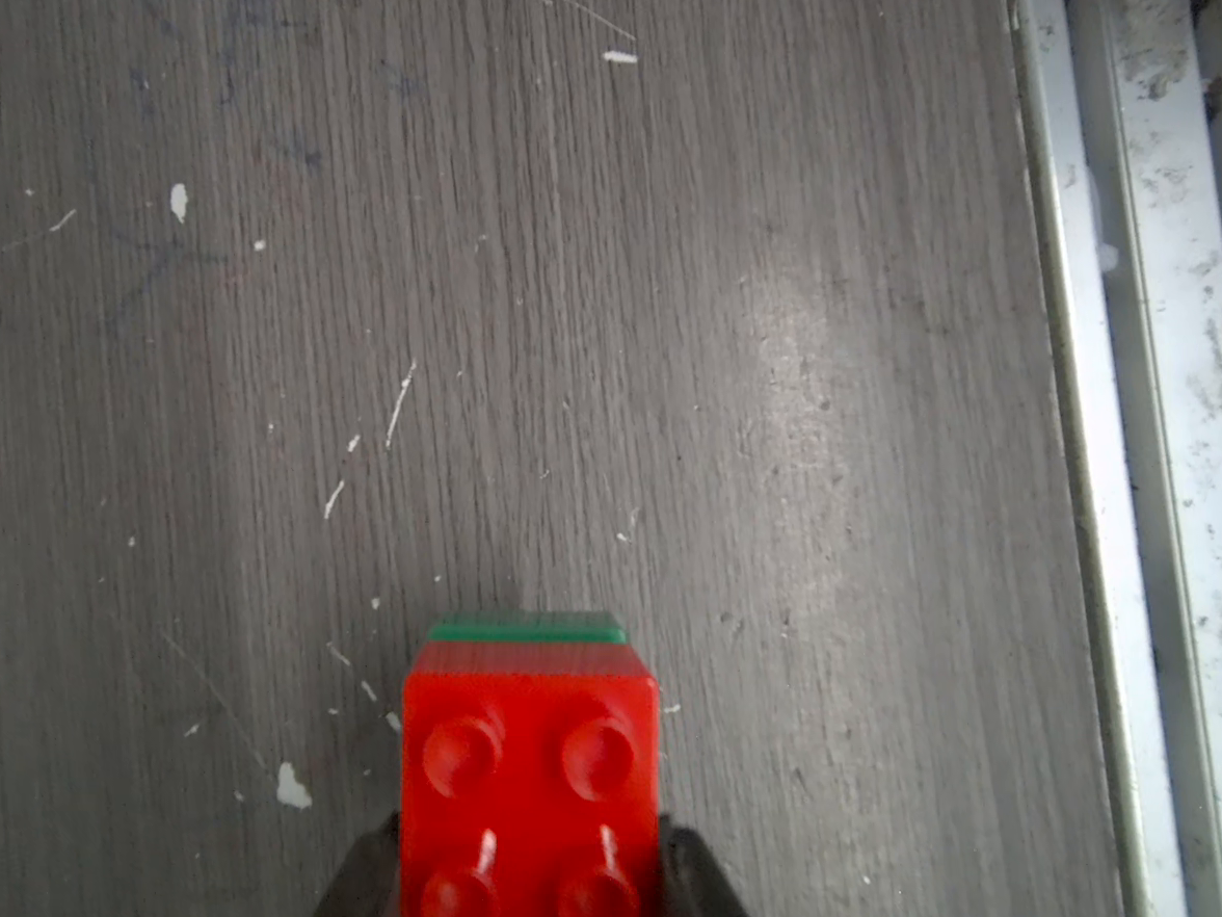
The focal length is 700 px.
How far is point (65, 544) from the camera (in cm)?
17.1
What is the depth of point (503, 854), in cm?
7.6
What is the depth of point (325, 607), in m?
0.168
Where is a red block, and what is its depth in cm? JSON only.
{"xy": [533, 722], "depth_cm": 7.9}
